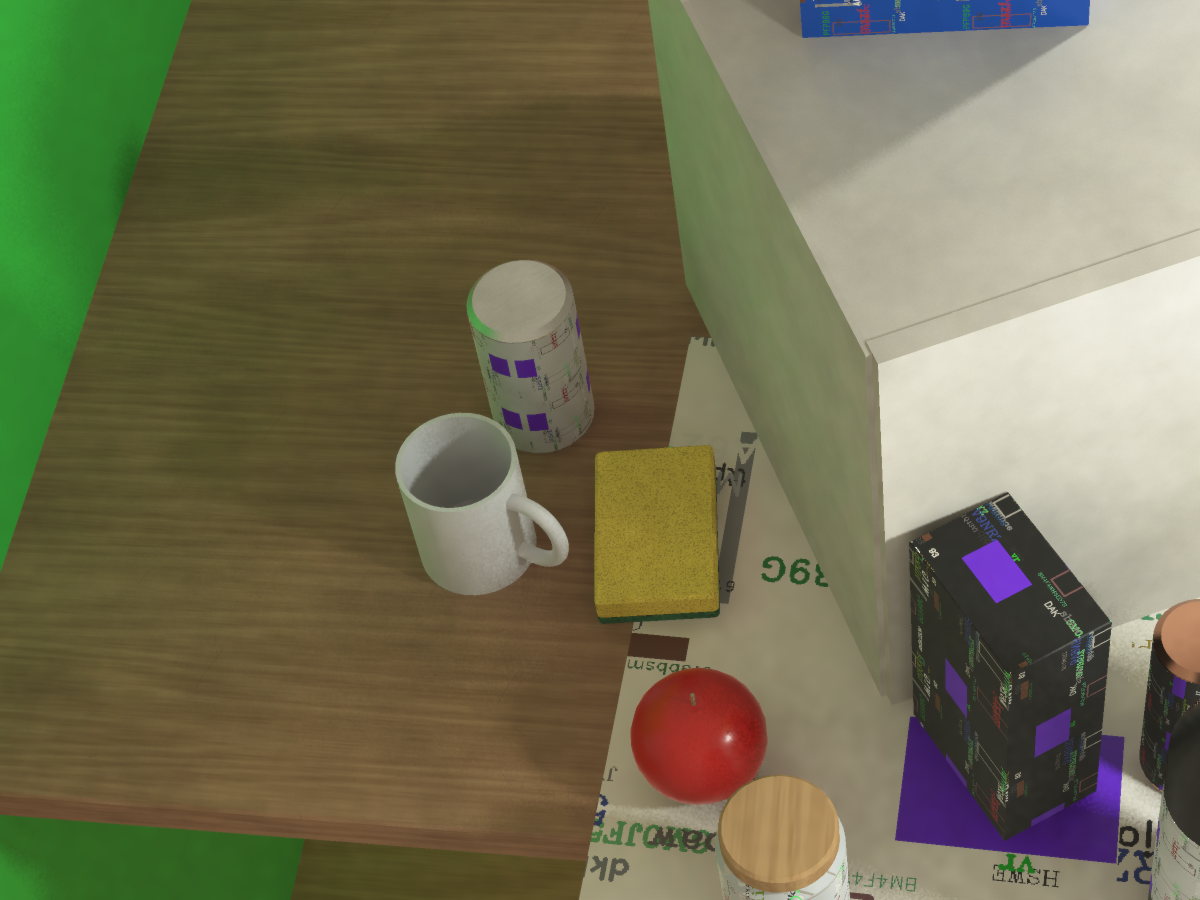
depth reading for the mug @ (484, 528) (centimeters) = 152
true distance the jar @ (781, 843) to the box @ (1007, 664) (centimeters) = 15
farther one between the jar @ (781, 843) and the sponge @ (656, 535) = sponge
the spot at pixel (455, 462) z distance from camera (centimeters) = 157
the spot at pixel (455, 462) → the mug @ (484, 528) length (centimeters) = 7
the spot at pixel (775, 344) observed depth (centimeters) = 145
